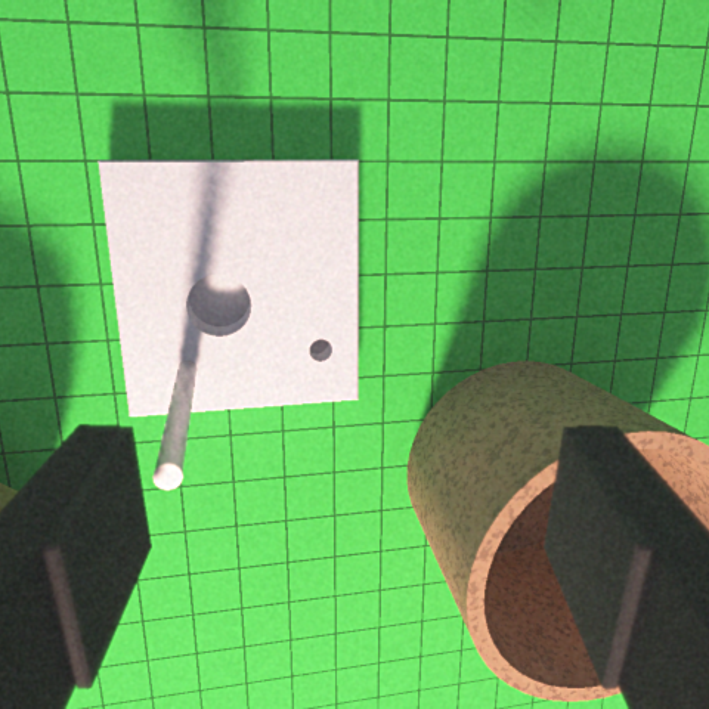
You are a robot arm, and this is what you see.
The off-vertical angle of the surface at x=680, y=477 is 2 degrees.
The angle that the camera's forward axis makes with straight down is 21 degrees.
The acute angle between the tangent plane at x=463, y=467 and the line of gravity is 2 degrees.
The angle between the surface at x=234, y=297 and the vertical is 90 degrees.
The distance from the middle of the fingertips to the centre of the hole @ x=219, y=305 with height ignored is 1 inch.
